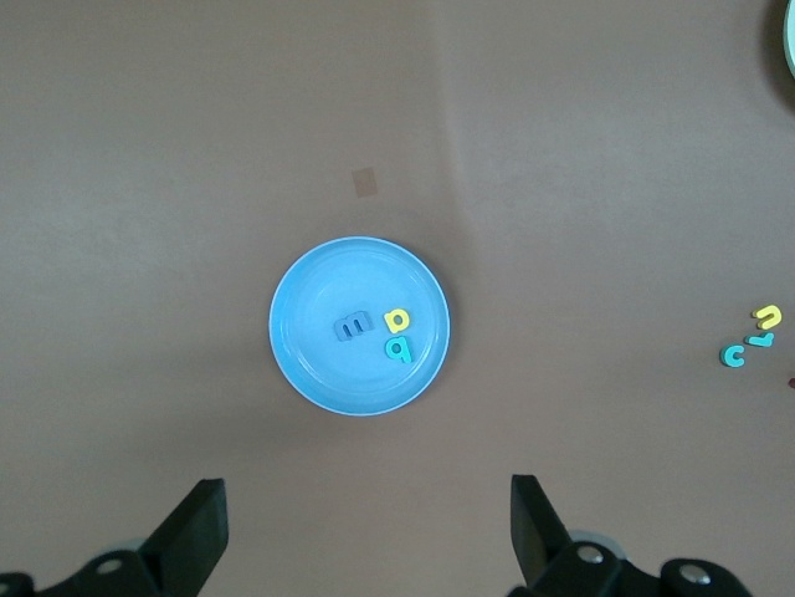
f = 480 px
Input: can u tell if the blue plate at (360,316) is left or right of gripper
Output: Left
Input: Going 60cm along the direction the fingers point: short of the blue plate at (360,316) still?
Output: Nope
